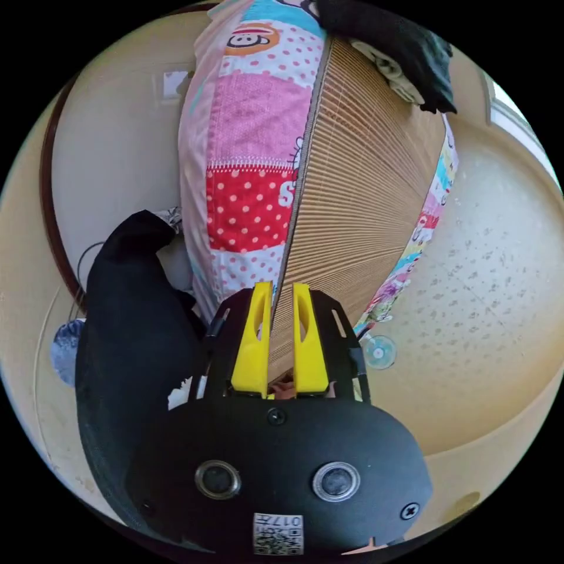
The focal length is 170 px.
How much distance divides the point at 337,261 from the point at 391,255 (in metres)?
0.483

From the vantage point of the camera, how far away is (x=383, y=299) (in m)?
1.142

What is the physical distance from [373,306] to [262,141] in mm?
1311

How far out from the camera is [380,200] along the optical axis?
0.359m

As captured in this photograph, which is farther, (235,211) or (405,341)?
(405,341)

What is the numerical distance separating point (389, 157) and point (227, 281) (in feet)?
1.534

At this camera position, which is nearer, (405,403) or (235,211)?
(235,211)

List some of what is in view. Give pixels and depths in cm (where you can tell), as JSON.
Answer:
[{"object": "crumpled black garment", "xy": [406, 52]}, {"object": "pale cloth", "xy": [393, 73]}, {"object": "bamboo mat", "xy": [365, 187], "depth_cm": 29.8}]

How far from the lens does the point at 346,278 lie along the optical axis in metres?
0.511

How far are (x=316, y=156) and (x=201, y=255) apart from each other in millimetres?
241

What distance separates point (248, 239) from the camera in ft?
0.731

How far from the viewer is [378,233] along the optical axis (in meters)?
0.459

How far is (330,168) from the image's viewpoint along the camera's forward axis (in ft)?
0.730

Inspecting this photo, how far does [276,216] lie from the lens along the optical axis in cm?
22.3

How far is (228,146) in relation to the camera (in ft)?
0.461

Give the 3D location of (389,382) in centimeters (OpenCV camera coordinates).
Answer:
(137.0, 121.8, 167.6)

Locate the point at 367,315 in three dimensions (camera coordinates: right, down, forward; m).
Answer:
(0.683, 0.224, 1.243)

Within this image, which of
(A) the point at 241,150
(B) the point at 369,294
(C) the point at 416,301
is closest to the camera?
(A) the point at 241,150
